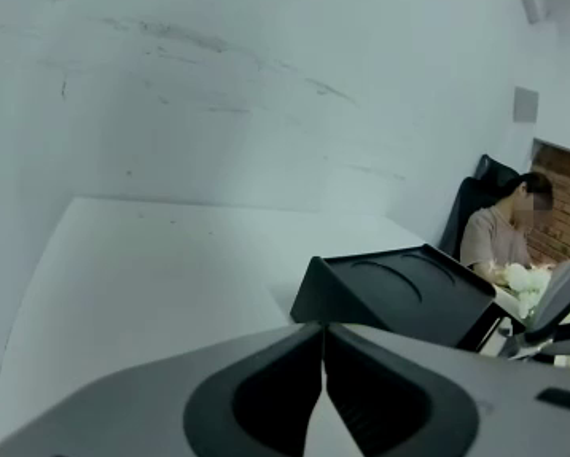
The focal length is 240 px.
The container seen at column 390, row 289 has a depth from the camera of 0.23 metres.
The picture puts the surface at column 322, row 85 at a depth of 0.45 metres.
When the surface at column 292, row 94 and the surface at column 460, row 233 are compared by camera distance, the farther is the surface at column 460, row 233.
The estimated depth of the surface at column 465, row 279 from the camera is 0.29 metres.
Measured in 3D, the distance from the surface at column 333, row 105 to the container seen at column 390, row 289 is 0.42 metres.
